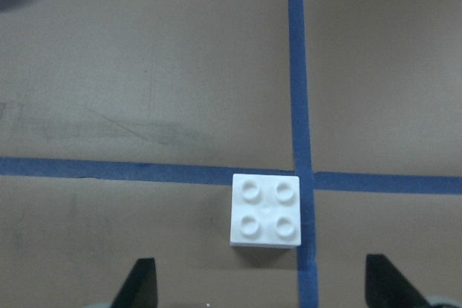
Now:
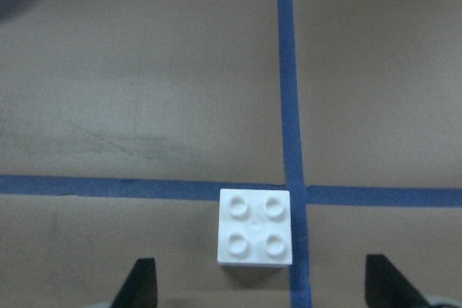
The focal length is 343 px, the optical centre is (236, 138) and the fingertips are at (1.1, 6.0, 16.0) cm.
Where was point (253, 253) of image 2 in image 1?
[264, 234]
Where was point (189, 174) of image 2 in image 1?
[202, 159]
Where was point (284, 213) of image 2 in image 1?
[293, 197]
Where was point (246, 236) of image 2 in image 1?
[257, 218]
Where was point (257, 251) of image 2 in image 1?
[268, 232]
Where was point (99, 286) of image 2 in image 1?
[117, 263]
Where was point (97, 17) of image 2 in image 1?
[109, 5]
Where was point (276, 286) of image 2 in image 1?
[285, 266]
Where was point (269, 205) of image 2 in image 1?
[279, 190]
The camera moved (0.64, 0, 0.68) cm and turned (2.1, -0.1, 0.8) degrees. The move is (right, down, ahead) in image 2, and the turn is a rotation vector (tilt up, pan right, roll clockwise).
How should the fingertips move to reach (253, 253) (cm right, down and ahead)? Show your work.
Same point in image 1: (264, 234)
Lens distortion: small
With the camera's turn undone = (264, 234) rotated by (-2.1, 0.1, -0.8) degrees = (266, 247)
Disparity in x = 266 − 253 = 13 px
Pixels from centre = 266 − 236 = 30 px
Depth = (focal length × move right − pixels from centre × move ahead) / disparity = (343 × 0.64 − 30 × 0.68) / 13 = (219.52 − 20.4) / 13 = 199.12 / 13 = 15.3 cm
Right of the camera = (x − centre x) × depth / focal length = (253 − 236) × 15.3 / 343 = 0.8 cm
Down from the camera = (y − centre y) × depth / focal length = (253 − 138) × 15.3 / 343 = 5.1 cm
From the fingertips = (right, down, depth) − fingertips = (0.8, 5.1, 15.3) − (1.1, 6.0, 16.0) = (-0.3, -0.9, -0.7) cm
Would closing now pinch that exact spot? yes
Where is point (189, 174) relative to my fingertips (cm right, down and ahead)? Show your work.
Same point in image 1: (202, 159)
Lens distortion: small
With the camera's turn undone = (202, 159) rotated by (-2.1, 0.1, -0.8) degrees = (203, 172)
Disparity in x = 203 − 189 = 14 px
Pixels from centre = 203 − 236 = -33 px
Depth = (focal length × move right − pixels from centre × move ahead) / disparity = (343 × 0.64 − (-33) × 0.68) / 14 = (219.52 − (-22.44)) / 14 = 241.96 / 14 = 17.3 cm
Right of the camera = (x − centre x) × depth / focal length = (189 − 236) × 17.3 / 343 = -2.4 cm
Down from the camera = (y − centre y) × depth / focal length = (174 − 138) × 17.3 / 343 = 1.8 cm
From the fingertips = (right, down, depth) − fingertips = (-2.4, 1.8, 17.3) − (1.1, 6.0, 16.0) = (-3.5, -4.2, 1.3) cm
Would closing now pinch that exact spot? no
